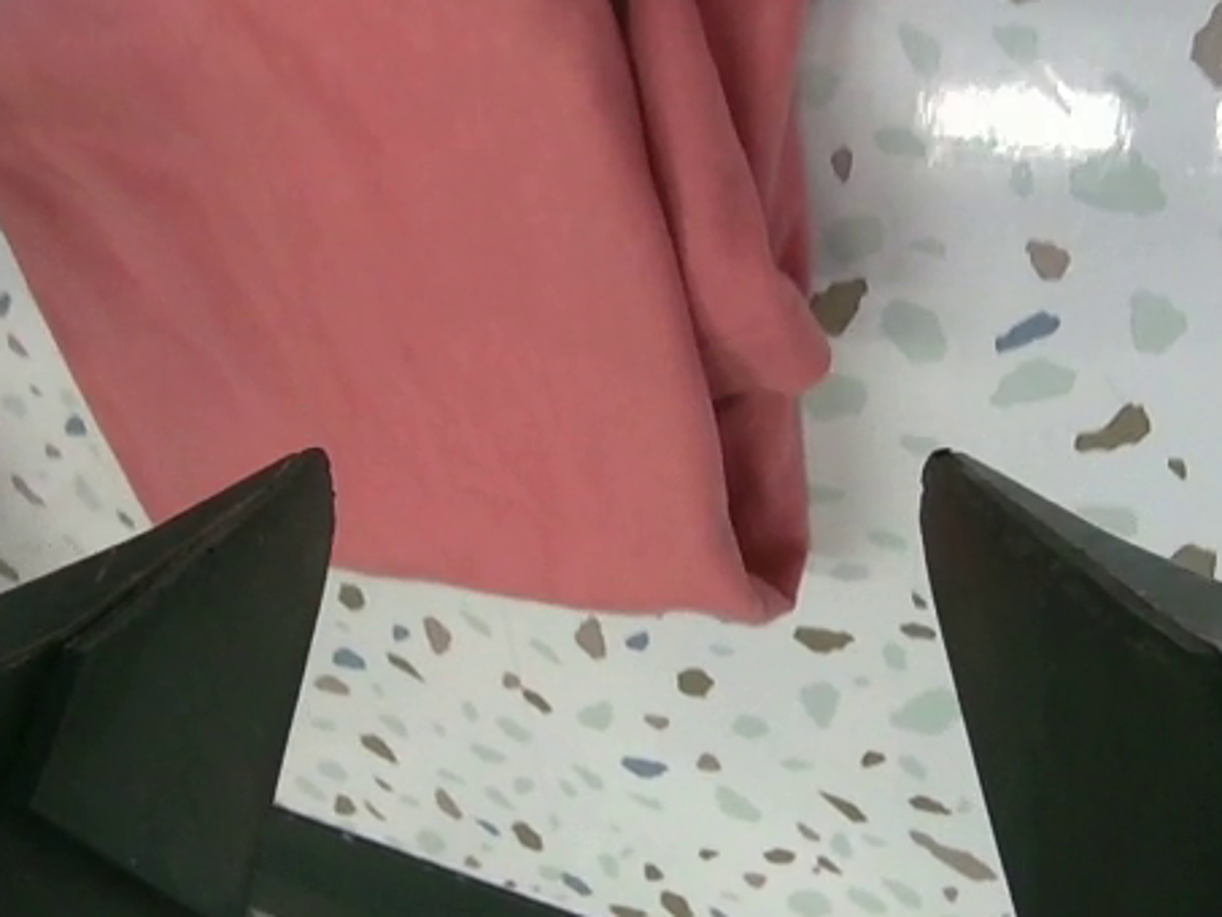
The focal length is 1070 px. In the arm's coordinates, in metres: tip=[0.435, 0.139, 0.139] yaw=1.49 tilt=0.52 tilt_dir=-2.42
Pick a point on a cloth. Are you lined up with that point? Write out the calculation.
Cloth: at (376, 128)
Going straight down, the gripper lands at: (834, 174)
Gap right in the image ≈ -0.103 m
Gap up in the image ≈ 0.010 m
Image right, in the arm's axes = (cos(yaw), sin(yaw)) = (cos(1.49), sin(1.49)) = (0.081, 0.997)
Image up, in the arm's axes = (-sin(yaw), cos(yaw)) = (-0.997, 0.081)
Move = gap right · image right + gap up · image up = -0.103 · (0.081, 0.997) + 0.010 · (-0.997, 0.081) = (-0.018, -0.102) m
New position = tip + move = (0.435, 0.139) + (-0.018, -0.102) = (0.417, 0.037) m
Length of the move = √((-0.018)² + (-0.102)²) = 0.104 m
Lined up (within 0.02 m)? 0.104 ≥ 0.02, so no
